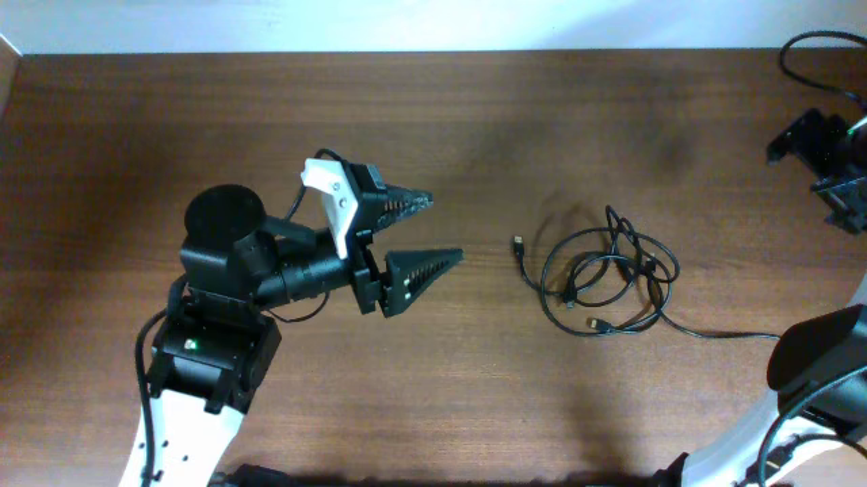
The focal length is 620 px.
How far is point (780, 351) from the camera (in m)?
0.54
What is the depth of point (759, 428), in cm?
56.6
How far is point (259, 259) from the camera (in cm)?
47.7
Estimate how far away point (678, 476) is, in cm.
69.8
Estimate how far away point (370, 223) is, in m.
0.60
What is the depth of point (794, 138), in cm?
69.7
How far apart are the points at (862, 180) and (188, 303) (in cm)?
66.4
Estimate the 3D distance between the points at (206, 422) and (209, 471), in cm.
4.6
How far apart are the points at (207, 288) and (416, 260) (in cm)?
16.6
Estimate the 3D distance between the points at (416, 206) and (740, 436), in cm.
38.6
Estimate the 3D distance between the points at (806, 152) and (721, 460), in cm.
34.3
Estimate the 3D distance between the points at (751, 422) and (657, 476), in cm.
17.3
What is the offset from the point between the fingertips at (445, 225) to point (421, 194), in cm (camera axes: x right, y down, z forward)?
-2.2, -3.0, 1.3
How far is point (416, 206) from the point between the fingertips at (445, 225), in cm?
4.1
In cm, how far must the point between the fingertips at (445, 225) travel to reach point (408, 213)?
4.6
